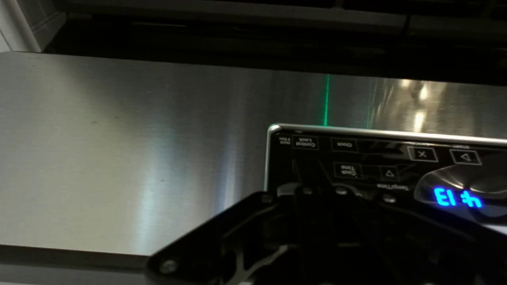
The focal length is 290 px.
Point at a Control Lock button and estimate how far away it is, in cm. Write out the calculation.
Position in the image: (305, 143)
Opposite edges: (292, 141), (318, 143)
Size in the image = sqrt((318 - 292)^2 + (143 - 141)^2) = 26 px
Physical size ≈ 1.8 cm
Distance = focal length * physical size / size in the image = 290 * 1.8 / 26 = 20.1 cm
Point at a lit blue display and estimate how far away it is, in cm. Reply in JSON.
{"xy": [457, 196], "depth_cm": 18.6}
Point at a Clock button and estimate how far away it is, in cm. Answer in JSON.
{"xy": [344, 145], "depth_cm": 20.5}
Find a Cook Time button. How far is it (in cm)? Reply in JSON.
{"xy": [347, 170], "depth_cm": 19.3}
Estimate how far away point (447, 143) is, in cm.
21.1
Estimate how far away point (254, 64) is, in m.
0.298
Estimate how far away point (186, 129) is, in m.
0.209
